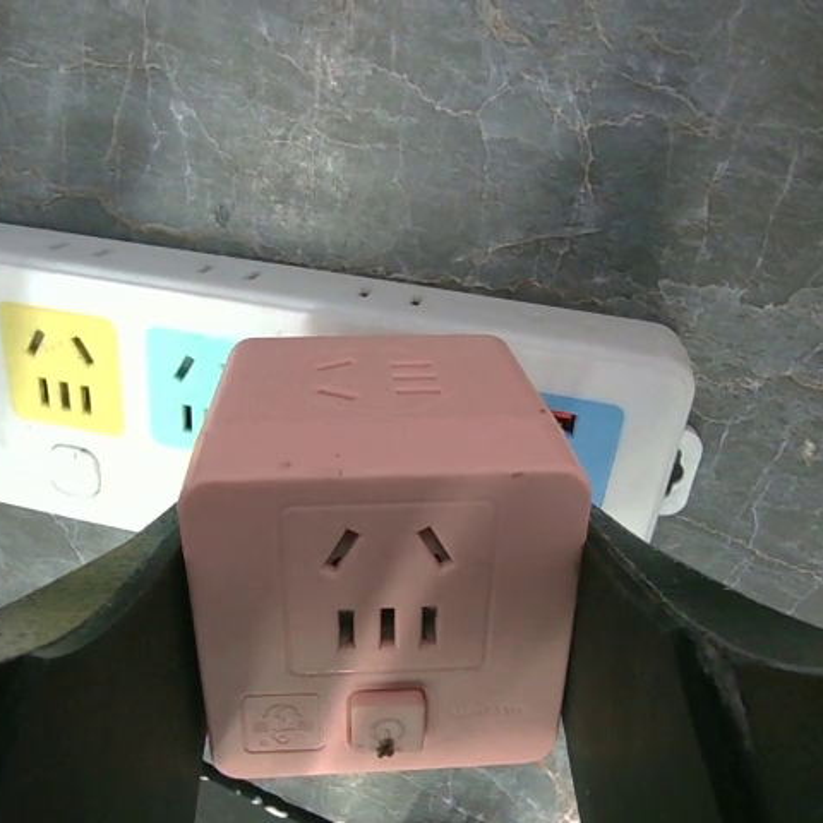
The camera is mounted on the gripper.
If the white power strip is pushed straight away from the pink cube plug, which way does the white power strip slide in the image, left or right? Left
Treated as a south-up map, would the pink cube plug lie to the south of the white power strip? No
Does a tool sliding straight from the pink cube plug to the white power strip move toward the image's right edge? No
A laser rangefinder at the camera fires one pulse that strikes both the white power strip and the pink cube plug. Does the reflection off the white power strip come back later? Yes
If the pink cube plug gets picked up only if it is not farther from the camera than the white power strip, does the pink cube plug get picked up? Yes
